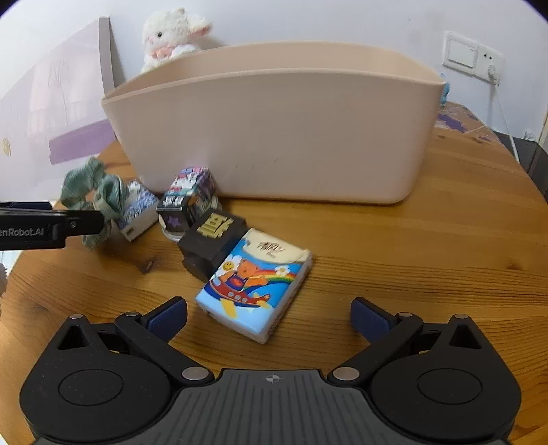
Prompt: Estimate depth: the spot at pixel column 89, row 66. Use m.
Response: About 0.408 m.

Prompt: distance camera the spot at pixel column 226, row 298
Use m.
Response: About 0.146 m.

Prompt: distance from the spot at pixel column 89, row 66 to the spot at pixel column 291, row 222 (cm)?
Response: About 68.2 cm.

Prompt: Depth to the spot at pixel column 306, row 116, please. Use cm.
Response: About 15.0 cm.

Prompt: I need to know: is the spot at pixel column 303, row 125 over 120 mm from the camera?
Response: Yes.

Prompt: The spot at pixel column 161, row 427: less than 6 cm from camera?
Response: Yes.

